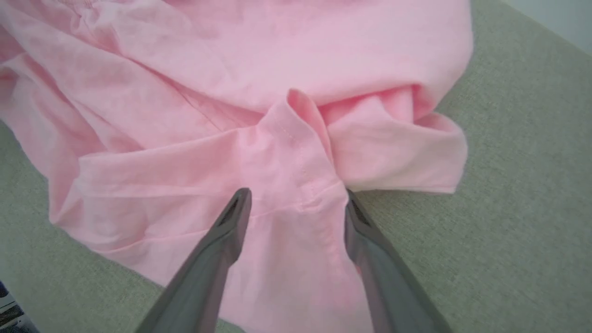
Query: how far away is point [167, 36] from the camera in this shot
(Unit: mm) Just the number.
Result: 151
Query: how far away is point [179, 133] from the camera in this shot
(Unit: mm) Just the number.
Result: 137
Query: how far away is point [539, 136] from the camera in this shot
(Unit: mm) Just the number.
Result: 157
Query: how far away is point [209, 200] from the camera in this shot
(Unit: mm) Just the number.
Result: 128
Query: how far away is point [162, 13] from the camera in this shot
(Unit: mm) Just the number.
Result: 155
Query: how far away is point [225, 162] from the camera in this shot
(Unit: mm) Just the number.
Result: 132
